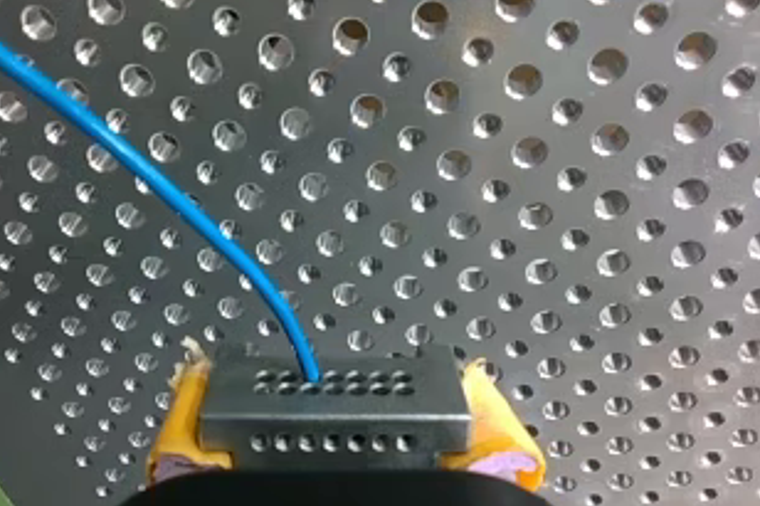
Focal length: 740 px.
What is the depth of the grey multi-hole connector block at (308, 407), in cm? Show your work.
True span ≈ 4.0 cm
Endpoints: (203, 407), (467, 407)
Apparent span = 467 - 203 = 264 px
Depth = focal length · true span / apparent span = 740 · 4.0 / 264 = 11.2 cm
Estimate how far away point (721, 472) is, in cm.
26.6
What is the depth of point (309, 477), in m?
0.084
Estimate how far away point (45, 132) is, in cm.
21.6
